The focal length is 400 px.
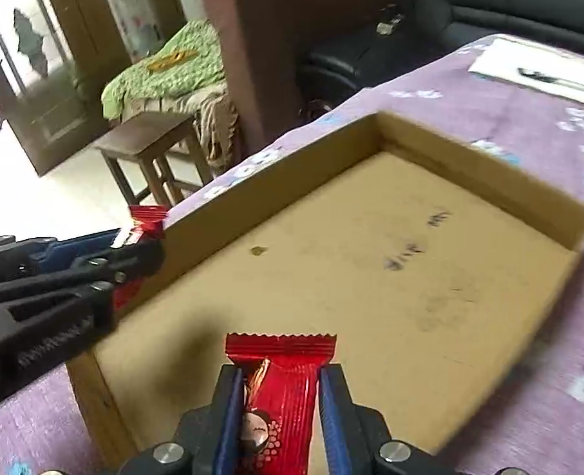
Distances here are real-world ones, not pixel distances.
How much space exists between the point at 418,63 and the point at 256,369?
57.68 inches

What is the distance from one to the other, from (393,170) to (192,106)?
1496 mm

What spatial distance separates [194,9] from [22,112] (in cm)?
158.8

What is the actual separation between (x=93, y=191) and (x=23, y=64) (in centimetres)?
126.7

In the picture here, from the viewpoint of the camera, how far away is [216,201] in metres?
0.277

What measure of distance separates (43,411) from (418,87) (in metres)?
0.479

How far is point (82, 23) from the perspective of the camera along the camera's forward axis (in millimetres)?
2358

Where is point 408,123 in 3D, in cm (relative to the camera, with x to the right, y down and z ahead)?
(9.5, -9.5, 30.6)

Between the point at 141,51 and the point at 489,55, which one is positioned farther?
the point at 141,51

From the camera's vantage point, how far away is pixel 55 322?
0.353 feet

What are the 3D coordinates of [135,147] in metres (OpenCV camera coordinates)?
(-0.510, -0.304, 1.208)

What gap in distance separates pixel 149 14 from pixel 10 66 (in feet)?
3.902

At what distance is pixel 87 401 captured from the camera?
0.175m

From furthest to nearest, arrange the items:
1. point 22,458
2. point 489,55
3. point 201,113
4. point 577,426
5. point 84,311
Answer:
point 201,113 > point 489,55 > point 22,458 > point 577,426 > point 84,311

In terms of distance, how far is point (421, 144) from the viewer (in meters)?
0.306

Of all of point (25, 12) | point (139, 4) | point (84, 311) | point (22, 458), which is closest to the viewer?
point (84, 311)

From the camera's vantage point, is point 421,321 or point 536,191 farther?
point 536,191

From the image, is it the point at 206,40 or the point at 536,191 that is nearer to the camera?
the point at 536,191

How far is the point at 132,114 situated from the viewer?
211.5 centimetres

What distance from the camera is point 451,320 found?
208 mm

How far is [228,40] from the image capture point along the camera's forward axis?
122.3 cm

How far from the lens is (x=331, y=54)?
4.166ft

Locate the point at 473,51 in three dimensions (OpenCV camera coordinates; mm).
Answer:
(274, -286, 508)
